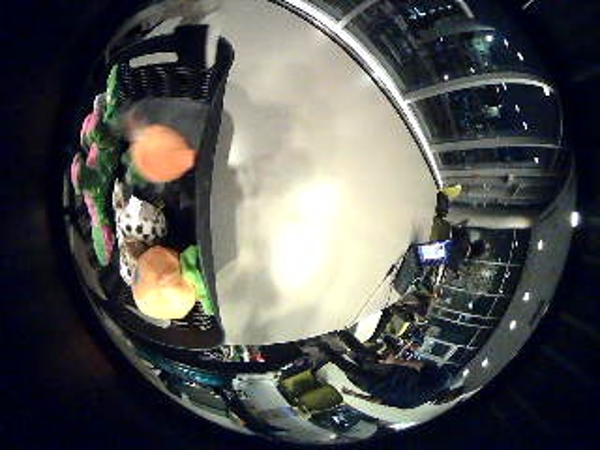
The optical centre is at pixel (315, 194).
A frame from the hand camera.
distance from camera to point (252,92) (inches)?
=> Approx. 8.9 in
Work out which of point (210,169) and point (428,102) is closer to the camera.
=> Point (210,169)
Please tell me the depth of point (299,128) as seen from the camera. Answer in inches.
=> Approx. 11.3 in
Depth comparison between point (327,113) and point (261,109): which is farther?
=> Point (327,113)
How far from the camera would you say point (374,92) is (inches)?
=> Approx. 17.7 in
